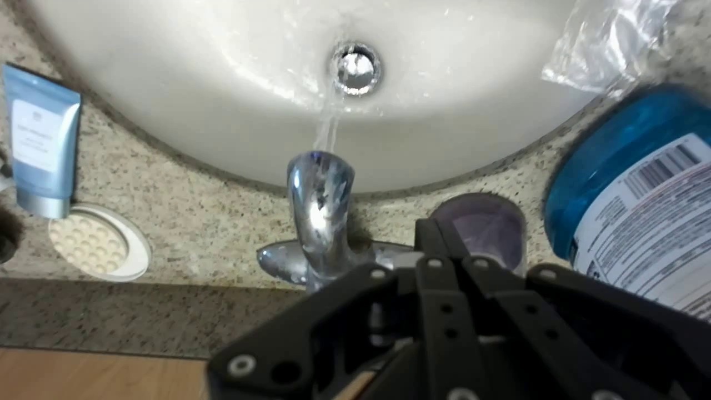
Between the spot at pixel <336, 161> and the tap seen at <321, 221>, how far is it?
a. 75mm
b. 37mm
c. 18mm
b.
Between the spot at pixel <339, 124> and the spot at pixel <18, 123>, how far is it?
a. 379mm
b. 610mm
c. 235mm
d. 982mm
c.
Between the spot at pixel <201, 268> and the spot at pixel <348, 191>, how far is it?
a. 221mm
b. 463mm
a.
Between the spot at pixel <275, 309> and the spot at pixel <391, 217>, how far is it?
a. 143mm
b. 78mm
a.
